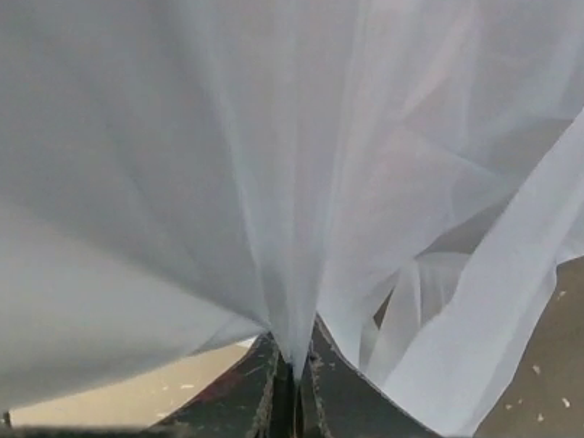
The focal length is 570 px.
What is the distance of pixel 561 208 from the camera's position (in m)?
0.215

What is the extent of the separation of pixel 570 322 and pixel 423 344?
0.183 feet

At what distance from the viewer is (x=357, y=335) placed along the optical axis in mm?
229

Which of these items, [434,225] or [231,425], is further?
[434,225]

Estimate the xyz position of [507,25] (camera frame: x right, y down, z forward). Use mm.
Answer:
(88, -79, 232)

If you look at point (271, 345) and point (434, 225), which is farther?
point (434, 225)

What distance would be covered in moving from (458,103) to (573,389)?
4.74 inches

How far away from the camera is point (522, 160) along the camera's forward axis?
225 mm

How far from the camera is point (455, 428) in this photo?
8.35 inches

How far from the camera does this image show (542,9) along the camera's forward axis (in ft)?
0.747

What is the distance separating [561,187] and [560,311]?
47mm

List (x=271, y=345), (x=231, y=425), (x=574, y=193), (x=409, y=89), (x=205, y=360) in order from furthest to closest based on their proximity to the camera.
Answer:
1. (x=205, y=360)
2. (x=409, y=89)
3. (x=574, y=193)
4. (x=271, y=345)
5. (x=231, y=425)

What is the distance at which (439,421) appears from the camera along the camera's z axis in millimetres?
212

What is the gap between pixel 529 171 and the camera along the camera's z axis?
8.77 inches

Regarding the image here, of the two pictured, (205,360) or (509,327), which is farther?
(205,360)

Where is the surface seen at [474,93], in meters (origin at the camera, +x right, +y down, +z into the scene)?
(0.075, -0.051, 0.232)

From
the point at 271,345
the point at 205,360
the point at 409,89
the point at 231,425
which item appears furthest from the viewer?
the point at 205,360

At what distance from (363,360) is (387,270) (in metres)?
0.038

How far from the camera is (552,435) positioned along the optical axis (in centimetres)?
20.8

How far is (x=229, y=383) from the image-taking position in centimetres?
9.6

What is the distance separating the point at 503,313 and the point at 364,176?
77 millimetres

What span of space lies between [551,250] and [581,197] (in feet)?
0.075

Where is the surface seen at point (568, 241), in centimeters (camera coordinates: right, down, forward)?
(10.6, 0.9, 21.4)
